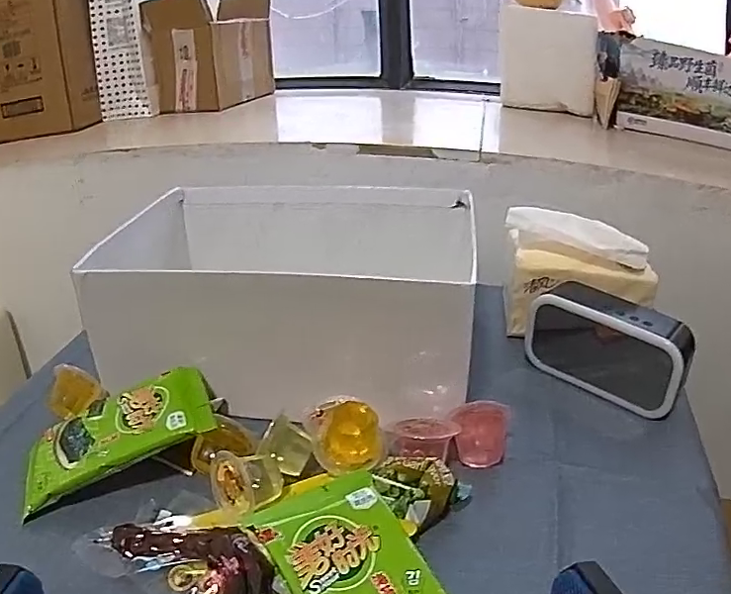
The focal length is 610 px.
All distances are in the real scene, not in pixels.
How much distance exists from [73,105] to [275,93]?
392 mm

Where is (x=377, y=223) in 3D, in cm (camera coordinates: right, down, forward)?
(1.2, -6.9, 57.1)

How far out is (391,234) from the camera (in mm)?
574

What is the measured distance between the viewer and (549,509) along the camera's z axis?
357 mm

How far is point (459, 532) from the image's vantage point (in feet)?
1.117

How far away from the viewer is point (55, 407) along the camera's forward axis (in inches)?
16.92

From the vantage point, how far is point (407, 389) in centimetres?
41.2

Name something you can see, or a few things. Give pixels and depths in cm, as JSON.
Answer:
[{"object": "small speaker", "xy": [610, 354], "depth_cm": 44.6}, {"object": "open white box", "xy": [279, 315], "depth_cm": 39.9}, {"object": "tissue pack", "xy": [576, 260], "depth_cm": 51.1}]

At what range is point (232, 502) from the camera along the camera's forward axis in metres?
0.342

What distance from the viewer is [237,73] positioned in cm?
101.2

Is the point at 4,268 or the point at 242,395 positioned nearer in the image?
the point at 242,395

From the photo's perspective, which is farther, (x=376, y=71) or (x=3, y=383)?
(x=376, y=71)

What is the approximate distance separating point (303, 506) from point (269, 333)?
5.31 inches

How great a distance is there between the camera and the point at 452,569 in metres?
0.315

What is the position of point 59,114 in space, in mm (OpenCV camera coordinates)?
(-510, -334, 924)

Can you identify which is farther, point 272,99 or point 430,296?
point 272,99

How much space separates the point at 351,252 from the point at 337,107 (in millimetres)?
466

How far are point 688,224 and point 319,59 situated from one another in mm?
847
